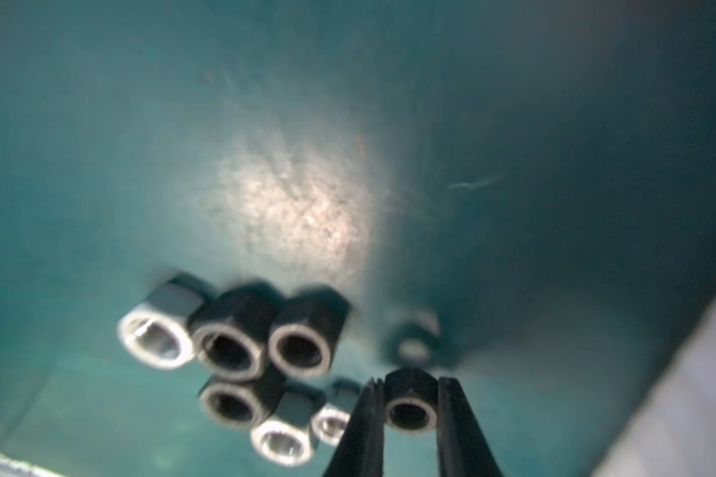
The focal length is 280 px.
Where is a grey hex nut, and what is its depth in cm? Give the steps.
Location: (412, 387)
Edge pixels: (385, 400), (437, 400)
Size in pixels = 437 - 385 = 52 px
Real size: about 1.6 cm
Distance = focal length * real size / size in pixels = 280 * 1.6 / 52 = 8.6 cm
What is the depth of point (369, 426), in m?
0.07
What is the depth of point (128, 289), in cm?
10.0
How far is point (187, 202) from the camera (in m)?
0.09
